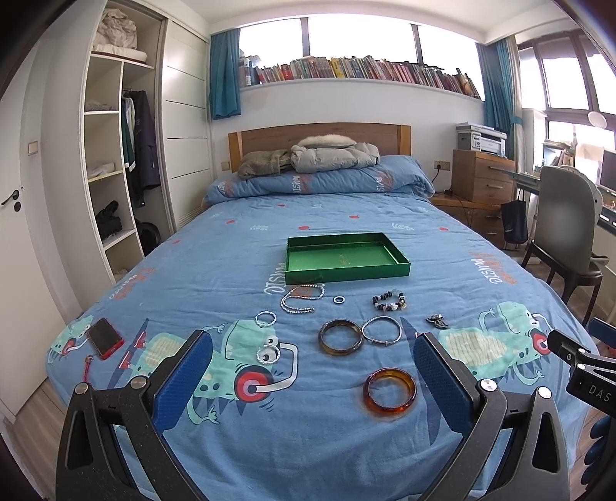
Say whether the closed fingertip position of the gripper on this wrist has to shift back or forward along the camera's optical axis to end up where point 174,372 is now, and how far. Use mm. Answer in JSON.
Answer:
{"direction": "back", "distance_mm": 56}

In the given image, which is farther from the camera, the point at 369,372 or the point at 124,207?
the point at 124,207

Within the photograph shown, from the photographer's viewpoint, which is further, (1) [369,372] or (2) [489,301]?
(2) [489,301]

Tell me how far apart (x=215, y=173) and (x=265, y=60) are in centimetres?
121.0

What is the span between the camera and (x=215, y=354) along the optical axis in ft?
1.21

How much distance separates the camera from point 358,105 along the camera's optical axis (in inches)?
65.96

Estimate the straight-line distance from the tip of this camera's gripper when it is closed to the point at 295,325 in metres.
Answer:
0.31

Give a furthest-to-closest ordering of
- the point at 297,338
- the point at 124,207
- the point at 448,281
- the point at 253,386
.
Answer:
1. the point at 124,207
2. the point at 448,281
3. the point at 297,338
4. the point at 253,386

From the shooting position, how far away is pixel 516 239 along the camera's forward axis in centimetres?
133.5

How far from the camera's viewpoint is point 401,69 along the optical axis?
58.13 inches

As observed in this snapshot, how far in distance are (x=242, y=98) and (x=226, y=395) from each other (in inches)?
87.58

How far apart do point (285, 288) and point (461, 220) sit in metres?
1.74

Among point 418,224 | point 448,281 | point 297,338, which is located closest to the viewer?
point 297,338

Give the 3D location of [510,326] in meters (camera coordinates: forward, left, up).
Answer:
(0.345, -0.401, -0.131)

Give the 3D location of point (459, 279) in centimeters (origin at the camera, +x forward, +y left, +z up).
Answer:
(51.8, -37.1, -4.4)

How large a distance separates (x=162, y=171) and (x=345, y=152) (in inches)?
50.05

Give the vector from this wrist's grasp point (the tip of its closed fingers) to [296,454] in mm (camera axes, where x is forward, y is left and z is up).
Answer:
(92, 20, -202)

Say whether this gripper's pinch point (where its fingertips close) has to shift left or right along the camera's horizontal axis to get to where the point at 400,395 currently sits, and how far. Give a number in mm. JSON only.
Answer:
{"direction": "right", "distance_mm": 123}

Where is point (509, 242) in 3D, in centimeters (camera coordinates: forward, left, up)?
(140.9, -156.2, 16.2)

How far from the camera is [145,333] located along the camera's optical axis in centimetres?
40.8

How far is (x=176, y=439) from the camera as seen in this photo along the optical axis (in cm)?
22.1

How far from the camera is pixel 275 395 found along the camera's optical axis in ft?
0.99

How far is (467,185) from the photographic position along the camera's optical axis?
1.63m

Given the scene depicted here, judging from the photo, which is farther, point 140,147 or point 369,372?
point 140,147

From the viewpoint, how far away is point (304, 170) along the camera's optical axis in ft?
4.81

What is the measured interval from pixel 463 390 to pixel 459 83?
259.2 cm

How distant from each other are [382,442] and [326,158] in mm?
1512
